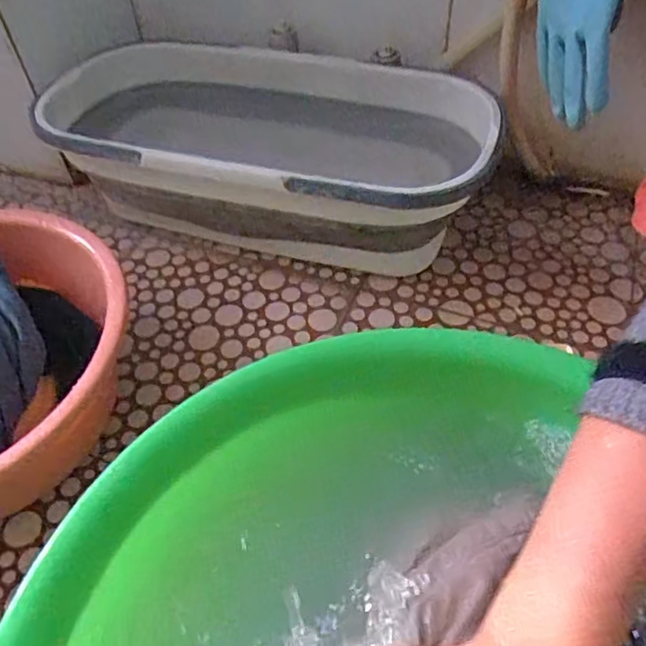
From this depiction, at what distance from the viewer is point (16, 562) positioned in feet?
1.710

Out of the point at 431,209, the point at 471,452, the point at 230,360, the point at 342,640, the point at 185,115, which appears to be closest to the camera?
the point at 342,640

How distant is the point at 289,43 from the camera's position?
30.04 inches

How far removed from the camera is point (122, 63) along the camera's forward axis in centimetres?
78.0

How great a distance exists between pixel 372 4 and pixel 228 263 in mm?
370

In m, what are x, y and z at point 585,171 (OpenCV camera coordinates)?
(0.361, -0.208, 0.810)

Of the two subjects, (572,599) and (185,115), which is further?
(185,115)

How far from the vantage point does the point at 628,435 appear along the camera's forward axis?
0.270 m

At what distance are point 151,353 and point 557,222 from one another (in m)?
0.550

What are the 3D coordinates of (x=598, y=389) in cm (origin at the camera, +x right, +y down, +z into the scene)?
(13.9, 3.3, 29.7)

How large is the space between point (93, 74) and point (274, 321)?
41.5 cm

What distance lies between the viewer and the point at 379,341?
44.5 centimetres

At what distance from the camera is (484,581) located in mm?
322

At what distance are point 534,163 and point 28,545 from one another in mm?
750

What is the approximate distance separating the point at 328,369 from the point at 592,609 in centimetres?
23.7

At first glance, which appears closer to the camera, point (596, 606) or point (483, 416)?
point (596, 606)

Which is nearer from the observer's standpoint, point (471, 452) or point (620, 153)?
point (471, 452)

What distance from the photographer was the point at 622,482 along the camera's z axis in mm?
263

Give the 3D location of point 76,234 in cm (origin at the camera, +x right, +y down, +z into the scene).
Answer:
(-25.5, -9.2, 61.1)

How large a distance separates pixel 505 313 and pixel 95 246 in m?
0.457

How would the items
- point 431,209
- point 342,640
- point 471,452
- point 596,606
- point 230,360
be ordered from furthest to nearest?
point 230,360
point 431,209
point 471,452
point 342,640
point 596,606

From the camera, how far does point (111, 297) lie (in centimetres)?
55.1

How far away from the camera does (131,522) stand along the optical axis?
0.379 meters
